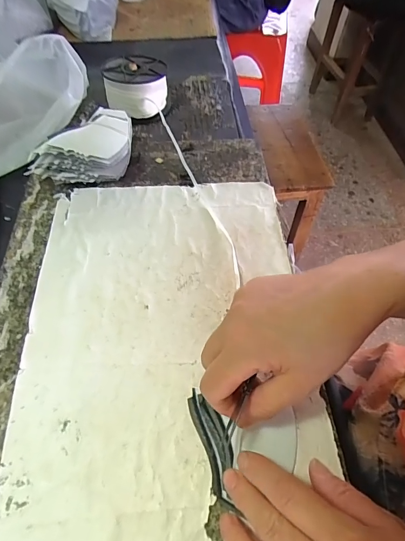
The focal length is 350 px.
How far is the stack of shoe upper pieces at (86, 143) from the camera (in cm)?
42.9
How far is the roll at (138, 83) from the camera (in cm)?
52.0
